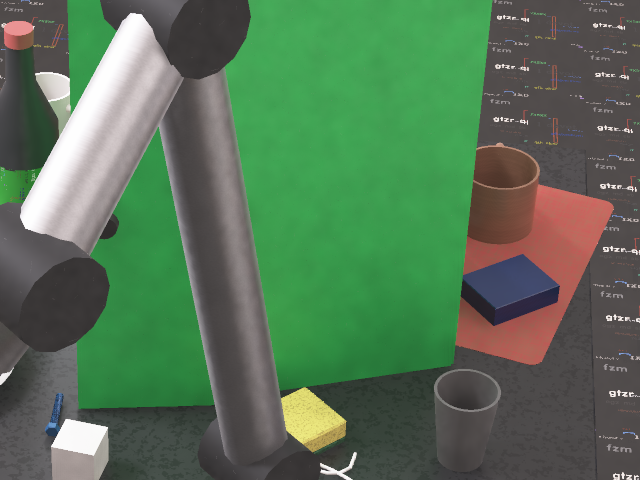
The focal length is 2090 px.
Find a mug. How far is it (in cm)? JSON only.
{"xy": [502, 195], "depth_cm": 236.0}
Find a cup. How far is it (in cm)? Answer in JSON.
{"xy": [464, 417], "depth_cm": 202.8}
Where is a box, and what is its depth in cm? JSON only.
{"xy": [509, 289], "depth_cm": 228.9}
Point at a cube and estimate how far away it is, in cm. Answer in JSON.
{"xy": [79, 451], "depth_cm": 201.5}
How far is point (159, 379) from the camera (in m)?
2.11
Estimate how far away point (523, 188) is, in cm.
236.3
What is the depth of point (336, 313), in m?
2.13
